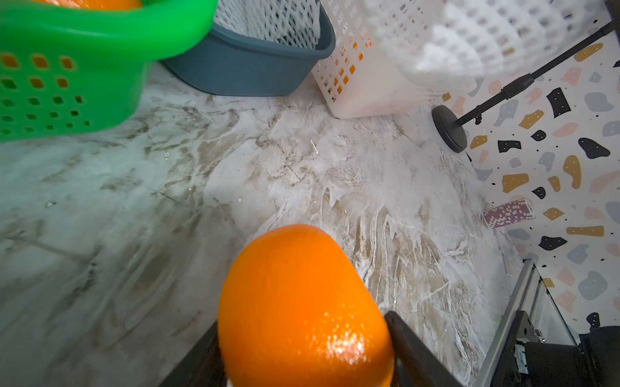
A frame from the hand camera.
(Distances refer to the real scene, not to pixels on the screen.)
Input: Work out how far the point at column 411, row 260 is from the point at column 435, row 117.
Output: The point at column 411, row 260 and the point at column 435, row 117 sit about 35.7 cm from each other.
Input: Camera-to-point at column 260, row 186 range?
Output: The point at column 260, row 186 has a depth from the camera of 18.7 cm.
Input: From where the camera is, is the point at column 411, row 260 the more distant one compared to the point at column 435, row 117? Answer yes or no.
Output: no
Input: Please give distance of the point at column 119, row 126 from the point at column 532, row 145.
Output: The distance from the point at column 119, row 126 to the point at column 532, row 145 is 72.0 cm.
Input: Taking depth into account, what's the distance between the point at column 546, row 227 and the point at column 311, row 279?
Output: Straight-line distance, the point at column 546, row 227 to the point at column 311, row 279: 68.4 cm.
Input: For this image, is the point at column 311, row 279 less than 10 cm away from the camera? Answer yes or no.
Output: yes
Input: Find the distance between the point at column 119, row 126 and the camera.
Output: The camera sees the point at column 119, row 126 at a depth of 14.3 cm.
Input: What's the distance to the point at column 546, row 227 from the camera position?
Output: The point at column 546, row 227 is at a depth of 49.1 cm.
